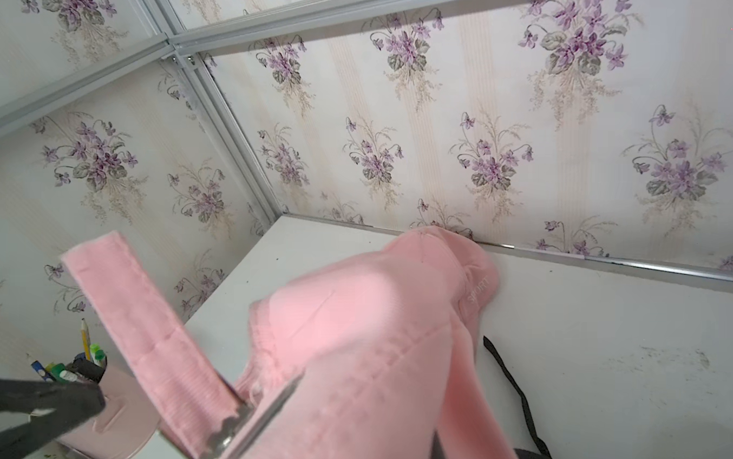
### Looking from the camera, how much further away is the spot at x=272, y=176 than the spot at x=622, y=9? I need it in millimeters.
490 mm.

### Is it the case that the spot at x=370, y=212 lies farther from the camera than the spot at x=637, y=64?
Yes.

### Which has the larger distance to the camera, the spot at x=475, y=57 or the spot at x=253, y=195?
The spot at x=253, y=195.

### Distance of the spot at x=674, y=101 from the lens? I need it in millimeters.
373 mm.

### Estimate, in the real 3D scene, the distance from the spot at x=475, y=57 to the spot at x=637, y=64. I need it in millimeters.
184 mm.

### Distance between the spot at x=272, y=176 and the spot at x=370, y=212 please
I need it in millimeters.
251 mm.

